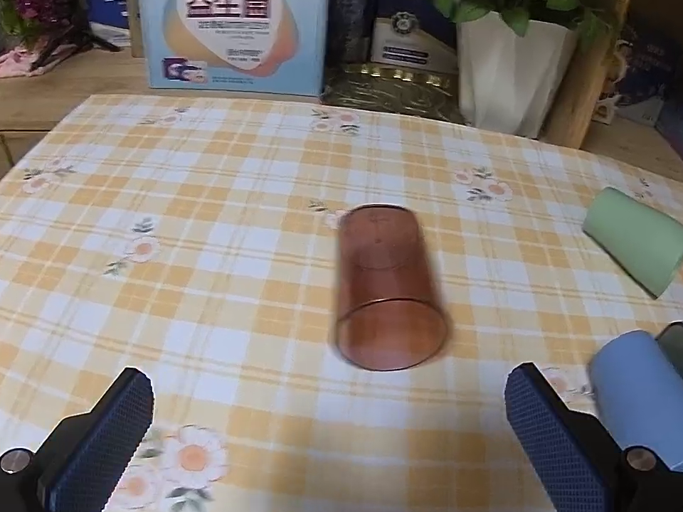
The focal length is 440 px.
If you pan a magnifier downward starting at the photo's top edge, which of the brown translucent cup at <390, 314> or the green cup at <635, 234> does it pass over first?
the green cup
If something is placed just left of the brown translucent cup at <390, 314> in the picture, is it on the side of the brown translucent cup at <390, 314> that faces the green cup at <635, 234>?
no
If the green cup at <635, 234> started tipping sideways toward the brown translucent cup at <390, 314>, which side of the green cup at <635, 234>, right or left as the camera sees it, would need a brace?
left
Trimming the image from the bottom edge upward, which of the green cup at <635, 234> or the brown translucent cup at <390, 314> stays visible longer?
the green cup
